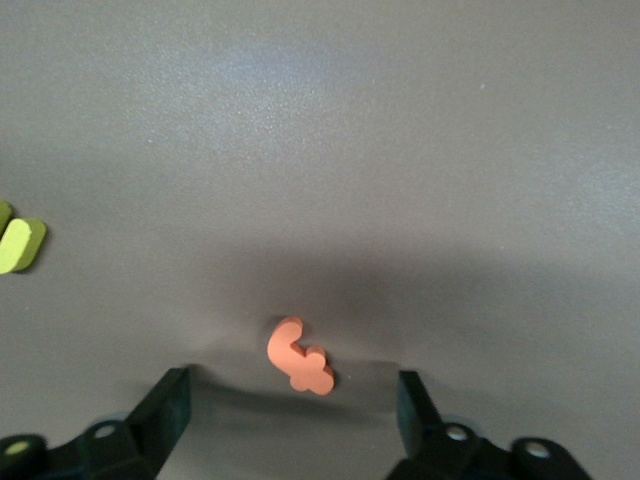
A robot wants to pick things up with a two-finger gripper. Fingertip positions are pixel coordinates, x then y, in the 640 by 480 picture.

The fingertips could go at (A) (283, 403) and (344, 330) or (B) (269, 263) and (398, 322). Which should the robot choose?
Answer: A

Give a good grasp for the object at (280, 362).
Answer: [[261, 385], [342, 326]]

